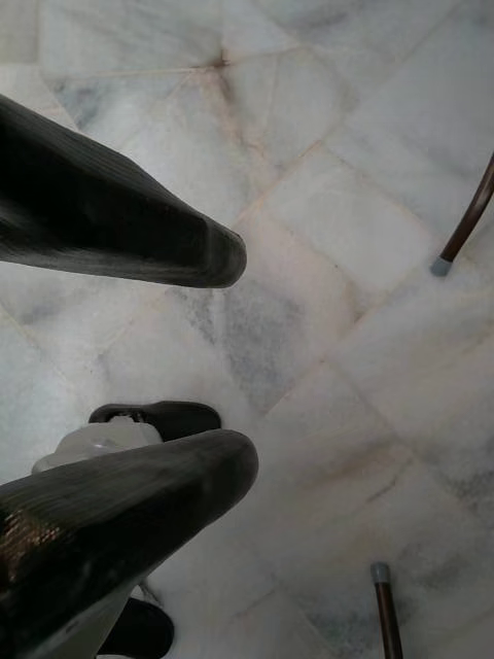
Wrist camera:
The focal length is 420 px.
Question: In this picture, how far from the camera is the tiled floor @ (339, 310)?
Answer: 660 millimeters

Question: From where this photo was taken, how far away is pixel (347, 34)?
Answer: 717 millimeters

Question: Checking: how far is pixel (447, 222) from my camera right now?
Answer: 678 millimeters

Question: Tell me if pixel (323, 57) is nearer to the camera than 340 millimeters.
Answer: no

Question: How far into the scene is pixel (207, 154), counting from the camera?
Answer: 691 millimeters

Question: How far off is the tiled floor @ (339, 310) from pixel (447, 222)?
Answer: 232 millimeters

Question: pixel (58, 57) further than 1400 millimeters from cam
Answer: no

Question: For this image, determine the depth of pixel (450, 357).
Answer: 654 millimeters

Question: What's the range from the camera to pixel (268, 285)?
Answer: 664 millimeters

